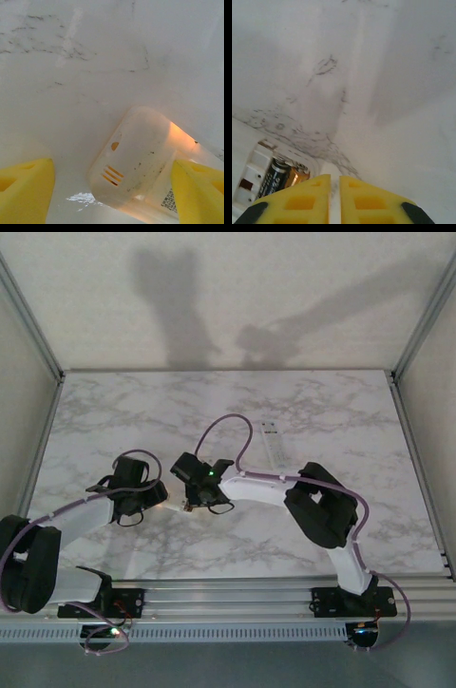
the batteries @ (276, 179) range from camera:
10 centimeters
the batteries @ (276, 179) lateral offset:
left: 3 centimeters
